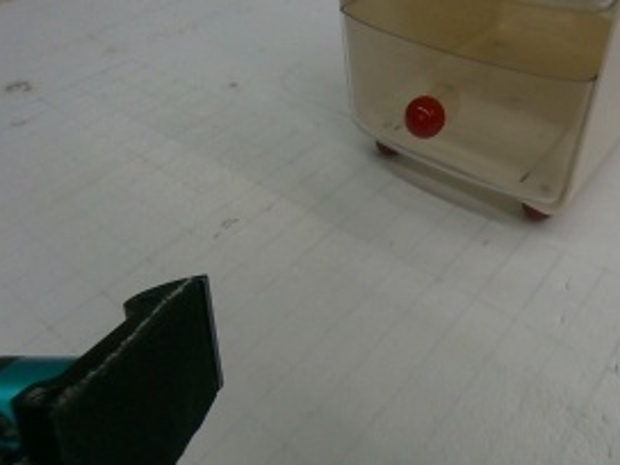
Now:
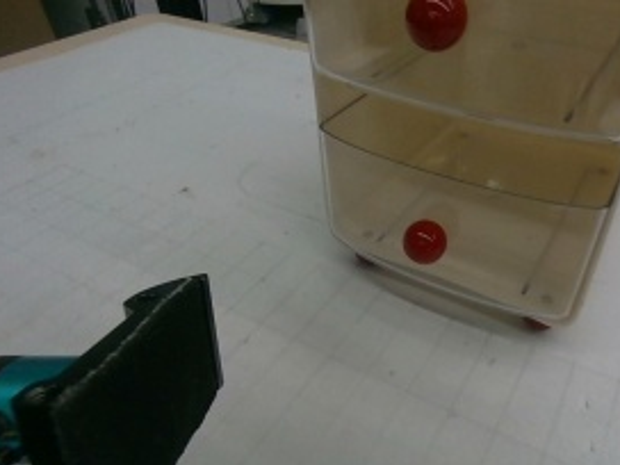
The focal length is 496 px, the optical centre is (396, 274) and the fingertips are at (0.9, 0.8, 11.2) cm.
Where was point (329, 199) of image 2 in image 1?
[350, 85]
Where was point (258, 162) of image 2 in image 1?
[302, 64]
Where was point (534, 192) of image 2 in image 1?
[526, 68]
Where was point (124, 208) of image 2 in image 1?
[179, 97]
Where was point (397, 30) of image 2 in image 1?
out of view
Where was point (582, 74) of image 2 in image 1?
out of view
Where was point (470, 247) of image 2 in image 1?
[478, 138]
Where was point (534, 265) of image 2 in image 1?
[538, 159]
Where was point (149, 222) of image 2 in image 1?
[199, 110]
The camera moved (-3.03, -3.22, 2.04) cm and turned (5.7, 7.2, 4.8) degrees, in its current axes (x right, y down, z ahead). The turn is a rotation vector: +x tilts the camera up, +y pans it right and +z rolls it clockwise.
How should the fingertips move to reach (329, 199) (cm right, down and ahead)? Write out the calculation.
Match in image 1: (350, 85)
Lens distortion: small
Without the rotation = (350, 85) rotated by (-5.7, -7.2, -4.8) degrees = (275, 143)
Shift in y = 143 - 199 = -56 px
Pixels from centre = 143 - 274 = -131 px
Depth = (focal length × move down - pixels from centre × move ahead) / shift = (496 × (-3.22) - (-131) × 2.04) / (-56) = (-1597.12 - (-267.24)) / (-56) = -1329.88 / (-56) = 23.7 cm
Right of the camera = (x - centre x) × depth / focal length = (329 - 396) × 23.7 / 496 = -3.2 cm
Down from the camera = (y - centre y) × depth / focal length = (199 - 274) × 23.7 / 496 = -3.6 cm
From the fingertips = (right, down, depth) - fingertips = (-3.2, -3.6, 23.7) - (0.9, 0.8, 11.2) = (-4.1, -4.4, 12.5) cm
Is that point where the fingertips would close? no
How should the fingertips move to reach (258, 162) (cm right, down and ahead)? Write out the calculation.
Match in image 1: (302, 64)
Lens distortion: small
Without the rotation = (302, 64) rotated by (-5.7, -7.2, -4.8) degrees = (225, 125)
Shift in y = 125 - 162 = -37 px
Pixels from centre = 125 - 274 = -149 px
Depth = (focal length × move down - pixels from centre × move ahead) / shift = (496 × (-3.22) - (-149) × 2.04) / (-37) = (-1597.12 - (-303.96)) / (-37) = -1293.16 / (-37) = 35.0 cm
Right of the camera = (x - centre x) × depth / focal length = (258 - 396) × 35.0 / 496 = -9.7 cm
Down from the camera = (y - centre y) × depth / focal length = (162 - 274) × 35.0 / 496 = -7.9 cm
From the fingertips = (right, down, depth) - fingertips = (-9.7, -7.9, 35.0) - (0.9, 0.8, 11.2) = (-10.6, -8.7, 23.8) cm
Is that point where the fingertips would close? no
